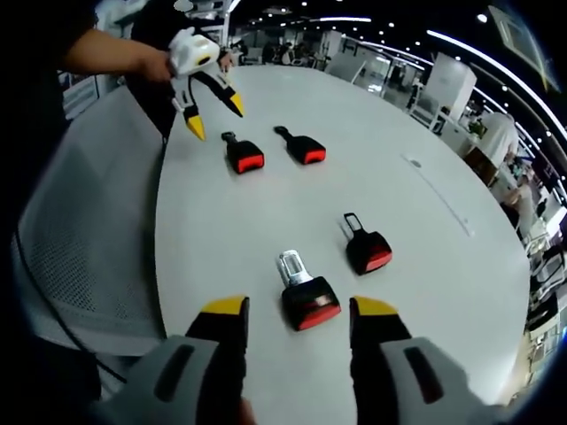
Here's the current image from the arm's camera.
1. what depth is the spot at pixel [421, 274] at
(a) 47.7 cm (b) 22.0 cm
b
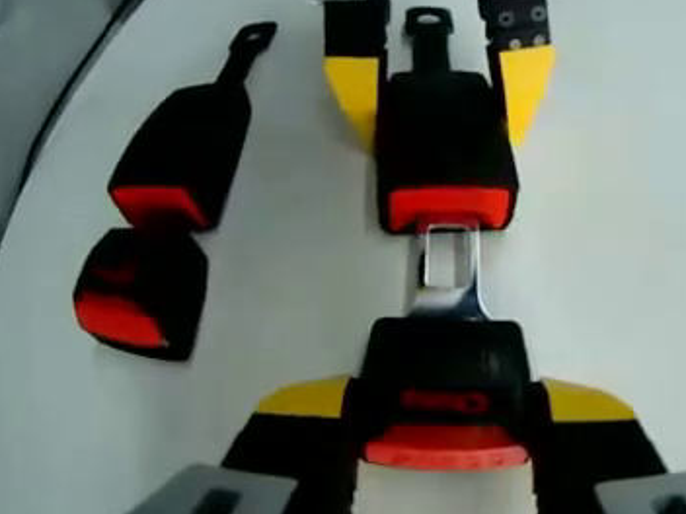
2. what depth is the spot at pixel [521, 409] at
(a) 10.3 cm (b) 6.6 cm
a
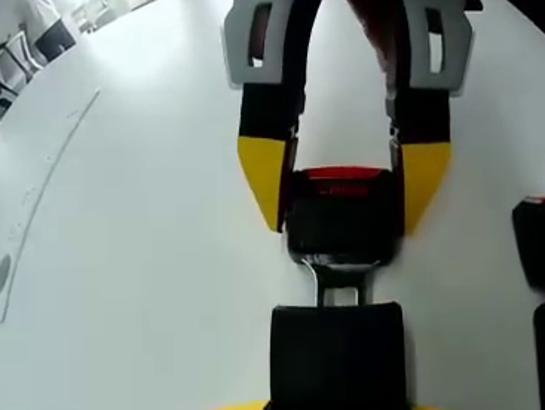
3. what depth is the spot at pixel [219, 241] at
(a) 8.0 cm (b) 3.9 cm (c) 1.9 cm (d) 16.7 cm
d
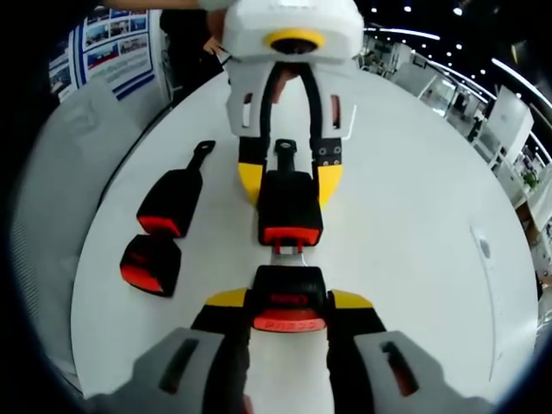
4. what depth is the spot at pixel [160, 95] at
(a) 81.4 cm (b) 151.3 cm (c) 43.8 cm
b
